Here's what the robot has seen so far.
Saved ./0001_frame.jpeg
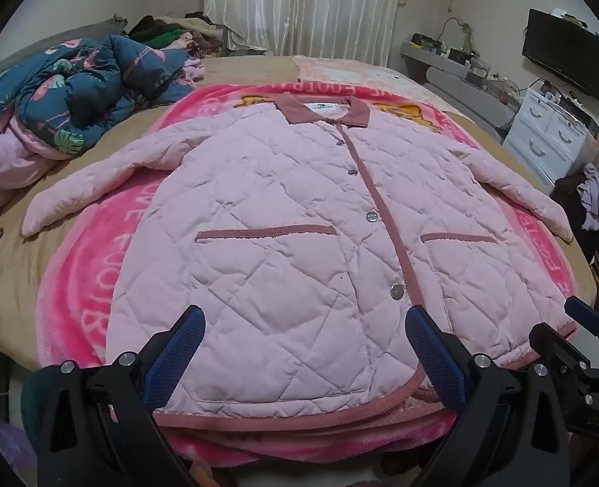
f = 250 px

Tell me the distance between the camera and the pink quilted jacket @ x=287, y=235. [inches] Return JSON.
{"result_in": 9}

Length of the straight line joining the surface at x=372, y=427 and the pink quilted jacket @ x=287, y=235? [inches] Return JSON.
{"result_in": 8}

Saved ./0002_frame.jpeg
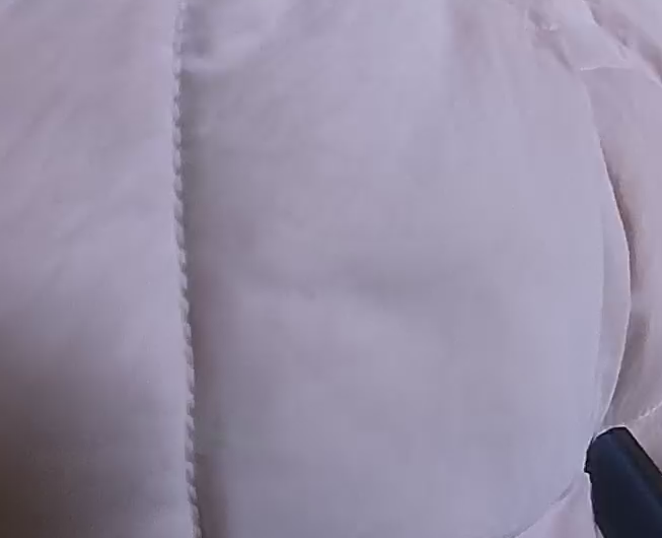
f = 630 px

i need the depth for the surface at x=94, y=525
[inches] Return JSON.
{"result_in": 2}

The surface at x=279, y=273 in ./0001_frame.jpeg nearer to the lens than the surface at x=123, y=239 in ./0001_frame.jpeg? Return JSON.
{"result": true}

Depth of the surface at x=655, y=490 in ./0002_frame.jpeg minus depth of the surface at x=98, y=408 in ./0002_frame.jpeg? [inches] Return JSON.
{"result_in": 1}

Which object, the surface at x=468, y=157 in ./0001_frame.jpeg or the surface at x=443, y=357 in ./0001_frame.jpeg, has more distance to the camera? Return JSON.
{"result": "surface at x=468, y=157 in ./0001_frame.jpeg"}

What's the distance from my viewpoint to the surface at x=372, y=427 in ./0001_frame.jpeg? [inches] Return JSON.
{"result_in": 7}

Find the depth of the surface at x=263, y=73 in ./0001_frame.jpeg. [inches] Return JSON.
{"result_in": 37}

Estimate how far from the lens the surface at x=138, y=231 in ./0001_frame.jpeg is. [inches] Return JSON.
{"result_in": 9}

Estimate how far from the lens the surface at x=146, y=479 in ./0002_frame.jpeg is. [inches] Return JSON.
{"result_in": 2}

